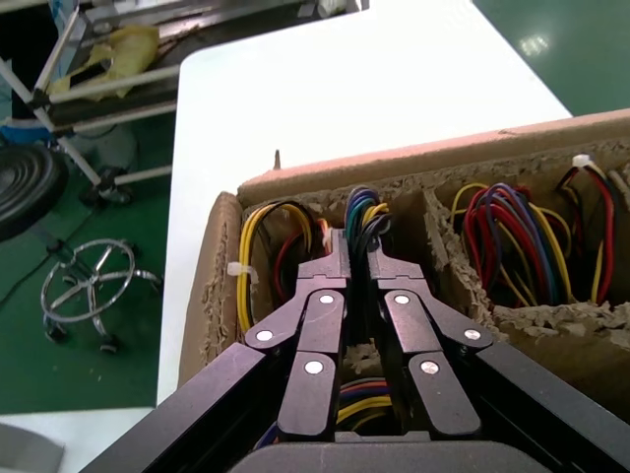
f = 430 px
The point at x=625, y=173 sits 20.3 cm from the camera.
The distance between the lens and the point at x=597, y=135 is 20.3 cm.
From the viewpoint of this photo, the point at x=576, y=180 is 21.2 cm away.
In camera coordinates, the point at x=497, y=313 has a depth of 16.8 cm.
